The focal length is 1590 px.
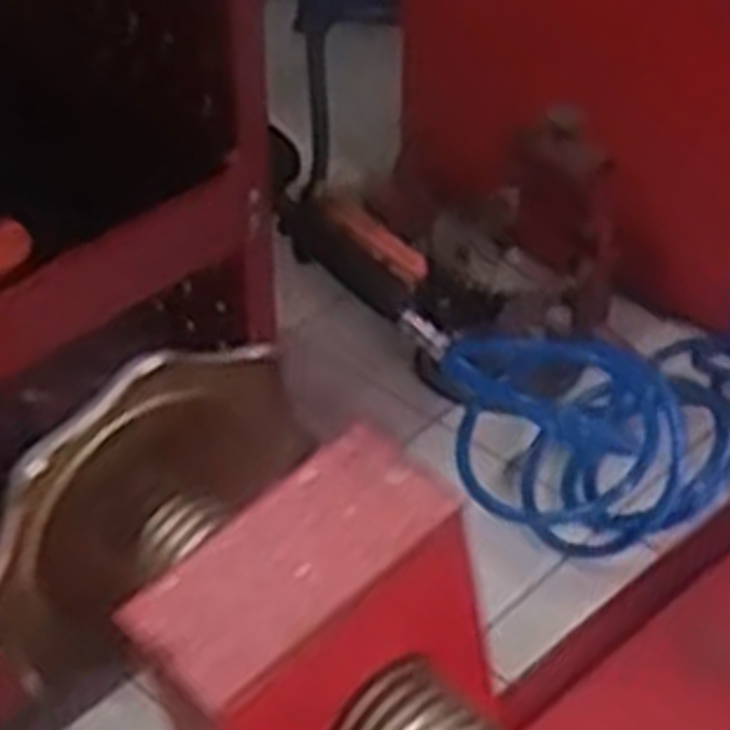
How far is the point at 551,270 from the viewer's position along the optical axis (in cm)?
150.2

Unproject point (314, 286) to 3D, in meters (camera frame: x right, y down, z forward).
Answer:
(-0.053, -0.082, 1.659)

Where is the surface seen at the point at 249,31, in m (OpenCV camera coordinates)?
(-0.080, -0.229, 1.079)

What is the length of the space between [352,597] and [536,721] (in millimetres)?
469

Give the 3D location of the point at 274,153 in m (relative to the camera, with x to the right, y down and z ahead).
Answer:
(-0.068, -0.160, 1.191)

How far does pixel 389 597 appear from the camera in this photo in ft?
0.626

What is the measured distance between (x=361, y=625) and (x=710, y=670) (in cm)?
50.9

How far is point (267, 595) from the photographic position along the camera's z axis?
18.6cm

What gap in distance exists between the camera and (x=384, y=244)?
1.322 meters

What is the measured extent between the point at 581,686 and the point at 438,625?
464mm

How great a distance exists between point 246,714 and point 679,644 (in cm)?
52.1

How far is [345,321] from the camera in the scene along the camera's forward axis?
1.676 m

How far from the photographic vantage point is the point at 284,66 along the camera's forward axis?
44.71 inches

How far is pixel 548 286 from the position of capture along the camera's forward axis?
1.515 m

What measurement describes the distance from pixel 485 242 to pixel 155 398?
4.498ft

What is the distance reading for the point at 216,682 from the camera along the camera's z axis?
0.592 ft

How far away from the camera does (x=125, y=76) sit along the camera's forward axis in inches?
48.17

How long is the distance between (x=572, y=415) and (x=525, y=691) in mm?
845
